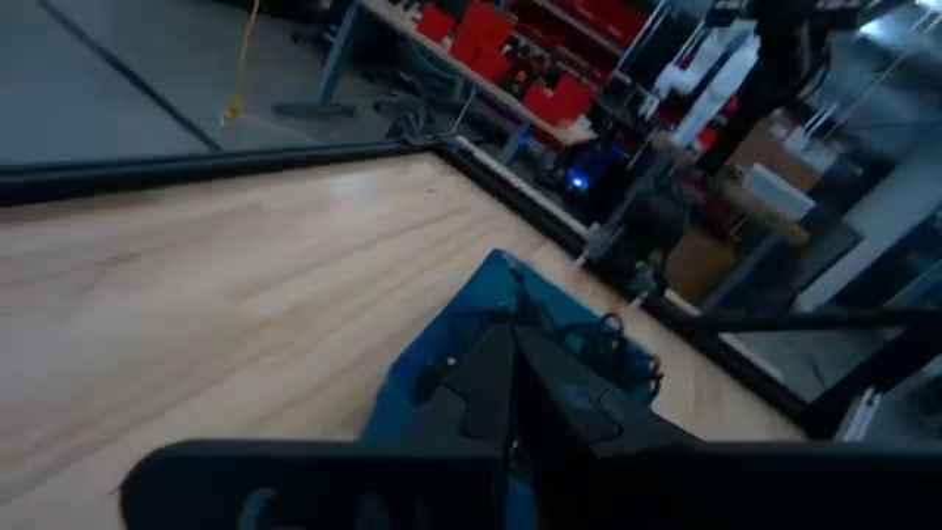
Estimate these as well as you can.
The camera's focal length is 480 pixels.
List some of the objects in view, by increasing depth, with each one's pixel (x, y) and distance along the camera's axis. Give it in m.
- wooden workbench: [278, 305], 0.363 m
- blue bin: [492, 286], 0.422 m
- red storage bin: [571, 97], 2.256 m
- red storage bin: [536, 99], 2.266 m
- red storage bin: [490, 64], 2.338 m
- red storage bin: [465, 47], 2.345 m
- wooden workbench: [571, 134], 2.356 m
- yellow hanging cord: [234, 108], 2.489 m
- black office chair: [430, 86], 3.786 m

